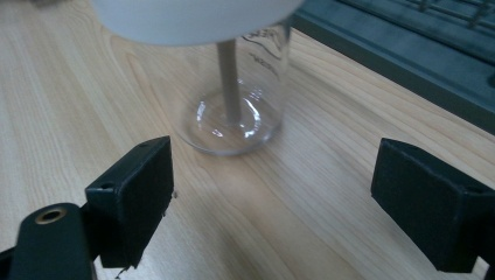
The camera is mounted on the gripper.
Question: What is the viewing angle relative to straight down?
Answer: ~36°.

